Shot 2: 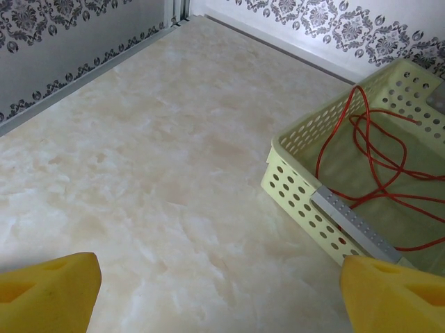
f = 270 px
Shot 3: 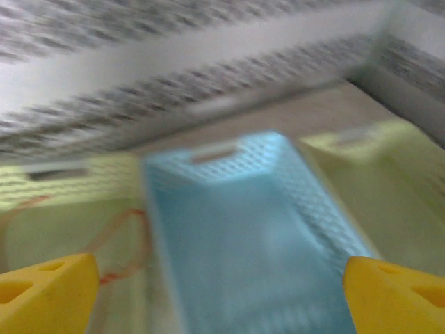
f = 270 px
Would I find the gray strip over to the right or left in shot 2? right
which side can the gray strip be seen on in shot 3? left
